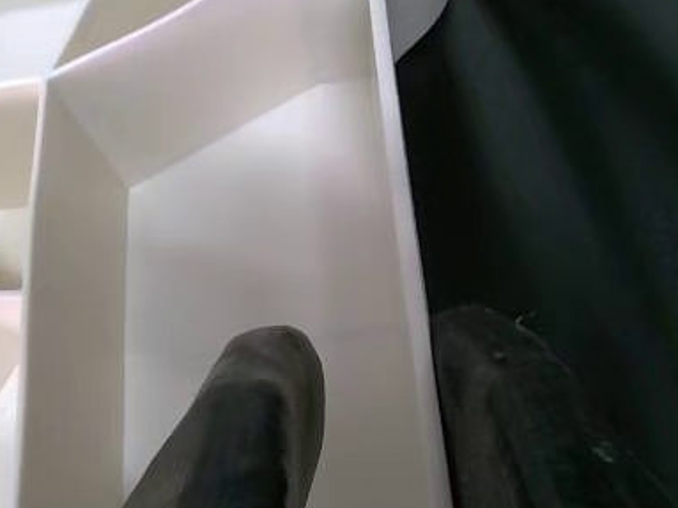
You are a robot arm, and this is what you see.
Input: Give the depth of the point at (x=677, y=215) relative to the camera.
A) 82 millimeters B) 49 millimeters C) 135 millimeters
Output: C) 135 millimeters
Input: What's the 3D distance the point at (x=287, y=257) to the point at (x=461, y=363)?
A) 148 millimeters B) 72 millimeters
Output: B) 72 millimeters
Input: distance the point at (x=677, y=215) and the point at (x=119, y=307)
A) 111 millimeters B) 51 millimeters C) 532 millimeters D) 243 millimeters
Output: A) 111 millimeters
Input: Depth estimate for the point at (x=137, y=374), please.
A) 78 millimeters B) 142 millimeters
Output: B) 142 millimeters
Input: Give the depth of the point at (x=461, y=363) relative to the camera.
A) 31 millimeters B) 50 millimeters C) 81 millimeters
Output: C) 81 millimeters
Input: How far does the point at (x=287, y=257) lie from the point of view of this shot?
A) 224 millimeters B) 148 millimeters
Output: B) 148 millimeters
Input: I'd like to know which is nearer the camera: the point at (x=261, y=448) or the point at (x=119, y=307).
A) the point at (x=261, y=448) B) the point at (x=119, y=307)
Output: A) the point at (x=261, y=448)
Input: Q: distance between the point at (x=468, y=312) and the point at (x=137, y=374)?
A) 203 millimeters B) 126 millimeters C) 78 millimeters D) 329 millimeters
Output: C) 78 millimeters
